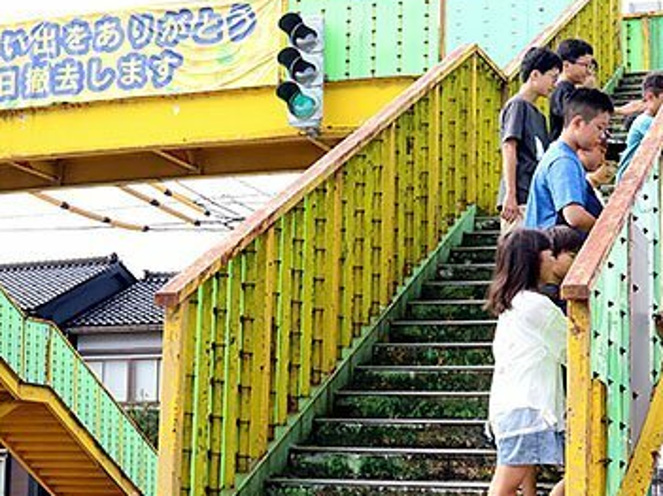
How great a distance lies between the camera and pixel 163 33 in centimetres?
1499

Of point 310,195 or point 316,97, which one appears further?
point 316,97

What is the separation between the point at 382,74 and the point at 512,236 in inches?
313

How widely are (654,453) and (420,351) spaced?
217cm

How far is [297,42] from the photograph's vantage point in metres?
14.3

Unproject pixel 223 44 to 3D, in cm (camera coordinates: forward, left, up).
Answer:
(1481, 113, 214)

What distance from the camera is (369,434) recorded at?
7.92 metres

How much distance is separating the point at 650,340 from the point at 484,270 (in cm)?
288

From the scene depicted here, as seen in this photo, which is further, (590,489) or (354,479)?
(354,479)

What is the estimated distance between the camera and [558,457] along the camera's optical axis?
20.3 feet

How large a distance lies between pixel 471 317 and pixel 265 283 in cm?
219

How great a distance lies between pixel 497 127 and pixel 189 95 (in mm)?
4269

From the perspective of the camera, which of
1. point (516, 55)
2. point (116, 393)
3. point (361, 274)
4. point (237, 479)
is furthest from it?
point (116, 393)

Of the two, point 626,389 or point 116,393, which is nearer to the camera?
point 626,389

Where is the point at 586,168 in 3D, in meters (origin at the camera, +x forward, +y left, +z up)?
(7.53, -1.34, 0.42)

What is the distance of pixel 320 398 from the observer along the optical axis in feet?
26.7

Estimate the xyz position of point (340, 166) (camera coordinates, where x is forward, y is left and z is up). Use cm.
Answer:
(833, -5, 48)

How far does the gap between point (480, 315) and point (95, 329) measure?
110 feet

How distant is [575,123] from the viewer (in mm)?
7107

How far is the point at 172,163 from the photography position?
16104 mm

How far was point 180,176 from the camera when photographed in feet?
53.7

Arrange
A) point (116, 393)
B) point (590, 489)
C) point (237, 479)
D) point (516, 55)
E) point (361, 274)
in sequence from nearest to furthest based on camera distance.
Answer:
point (590, 489) < point (237, 479) < point (361, 274) < point (516, 55) < point (116, 393)

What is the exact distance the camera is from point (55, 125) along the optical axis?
50.5 feet
